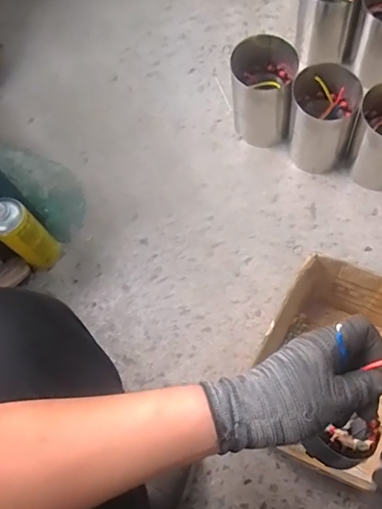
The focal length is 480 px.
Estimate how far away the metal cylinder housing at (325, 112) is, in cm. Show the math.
Edges: (330, 63), (320, 174)
Actual size ~ 21.1 cm
Apparent size = sqrt((330 - 320)**2 + (174 - 63)**2) = 111 px
Depth = focal length * actual size / apparent size = 480 * 21.1 / 111 = 91.2 cm
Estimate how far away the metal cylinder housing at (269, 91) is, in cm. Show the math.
Edges: (264, 34), (264, 148)
Actual size ~ 22.0 cm
Apparent size = 148 - 34 = 114 px
Depth = focal length * actual size / apparent size = 480 * 22.0 / 114 = 92.6 cm
